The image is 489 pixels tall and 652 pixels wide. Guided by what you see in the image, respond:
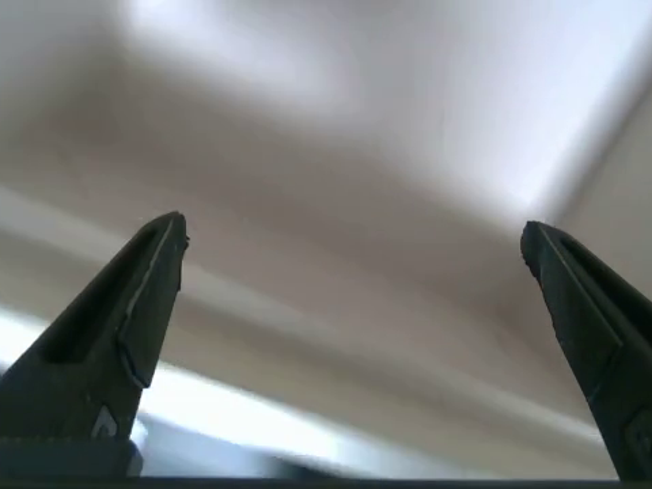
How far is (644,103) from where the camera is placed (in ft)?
0.89

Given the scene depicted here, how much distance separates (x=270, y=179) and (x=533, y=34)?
19.0 cm

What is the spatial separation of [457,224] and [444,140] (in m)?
0.06

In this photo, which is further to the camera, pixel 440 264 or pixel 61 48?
pixel 440 264

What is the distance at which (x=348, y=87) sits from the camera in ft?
0.94

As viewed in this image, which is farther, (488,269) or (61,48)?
(488,269)

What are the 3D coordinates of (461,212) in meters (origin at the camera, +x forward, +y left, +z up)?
(0.323, -0.098, 0.023)

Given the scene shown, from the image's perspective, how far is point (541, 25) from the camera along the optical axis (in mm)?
272

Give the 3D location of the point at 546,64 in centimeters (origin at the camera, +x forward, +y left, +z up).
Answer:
(28.2, -14.1, 11.5)

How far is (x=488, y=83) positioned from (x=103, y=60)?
24.0 centimetres

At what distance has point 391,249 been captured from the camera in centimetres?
33.3

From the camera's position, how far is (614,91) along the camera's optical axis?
0.29m

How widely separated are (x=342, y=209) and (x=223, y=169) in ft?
0.29

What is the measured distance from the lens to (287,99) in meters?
0.29

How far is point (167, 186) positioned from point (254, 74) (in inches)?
3.65

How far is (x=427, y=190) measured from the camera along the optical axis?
0.32 meters

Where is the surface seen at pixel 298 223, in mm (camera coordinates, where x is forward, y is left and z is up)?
(321, 19, 15)

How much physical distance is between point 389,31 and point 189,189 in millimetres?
165

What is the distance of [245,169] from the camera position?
0.999 ft

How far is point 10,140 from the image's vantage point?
21.2 centimetres
